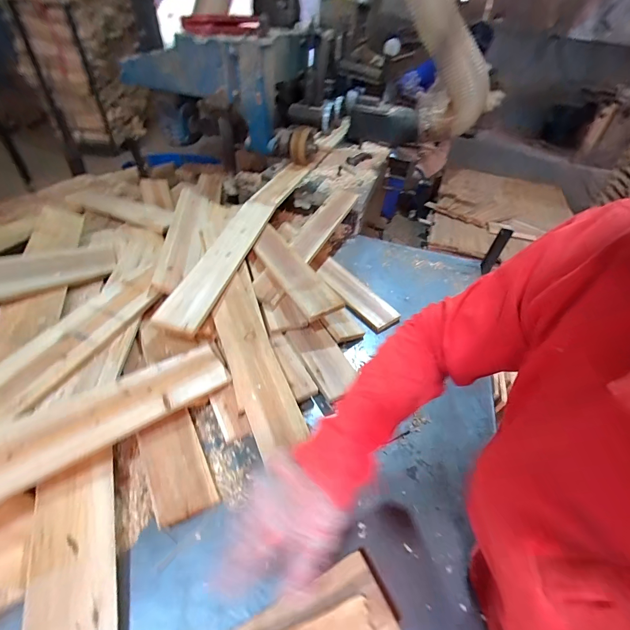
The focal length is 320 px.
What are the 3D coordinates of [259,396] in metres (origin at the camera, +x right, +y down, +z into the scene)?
(-0.088, 0.130, 0.516)

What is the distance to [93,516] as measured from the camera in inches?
15.57

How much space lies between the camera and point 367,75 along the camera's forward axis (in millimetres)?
1386

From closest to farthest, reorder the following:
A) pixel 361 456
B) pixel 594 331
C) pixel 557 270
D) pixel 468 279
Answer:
1. pixel 594 331
2. pixel 557 270
3. pixel 361 456
4. pixel 468 279

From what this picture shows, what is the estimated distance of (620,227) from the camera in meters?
0.184

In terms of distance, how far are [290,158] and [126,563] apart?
1.096 meters

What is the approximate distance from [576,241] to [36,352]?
64.1 cm

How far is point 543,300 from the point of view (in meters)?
0.217

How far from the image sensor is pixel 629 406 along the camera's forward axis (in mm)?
152

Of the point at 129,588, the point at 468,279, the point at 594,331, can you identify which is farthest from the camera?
the point at 468,279

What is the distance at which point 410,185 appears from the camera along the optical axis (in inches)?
55.97

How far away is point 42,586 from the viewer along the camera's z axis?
0.334 m

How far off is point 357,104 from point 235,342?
1.246 meters

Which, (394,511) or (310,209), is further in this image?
(310,209)

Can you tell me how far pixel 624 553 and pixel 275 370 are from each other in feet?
1.493

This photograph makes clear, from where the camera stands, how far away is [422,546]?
1.442 feet

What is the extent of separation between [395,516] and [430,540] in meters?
0.052

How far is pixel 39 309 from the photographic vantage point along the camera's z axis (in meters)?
0.549

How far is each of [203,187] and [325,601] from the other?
114.2 centimetres

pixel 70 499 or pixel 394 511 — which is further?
pixel 394 511

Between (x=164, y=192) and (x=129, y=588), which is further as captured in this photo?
(x=164, y=192)

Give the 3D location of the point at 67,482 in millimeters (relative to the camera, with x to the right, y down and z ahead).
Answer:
(-307, 207, 399)

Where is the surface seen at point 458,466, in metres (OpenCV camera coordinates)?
(0.235, 0.248, 0.528)
